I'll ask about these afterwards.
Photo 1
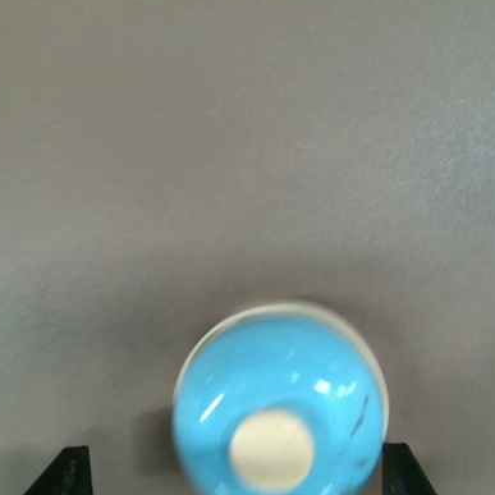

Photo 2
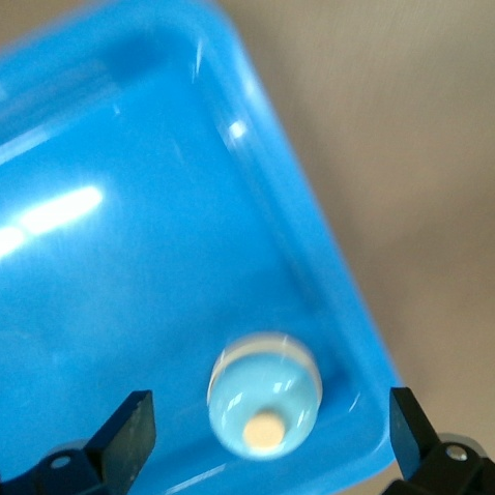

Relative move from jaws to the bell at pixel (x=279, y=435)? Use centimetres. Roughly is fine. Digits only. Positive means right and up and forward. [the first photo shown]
(1, 2, -4)
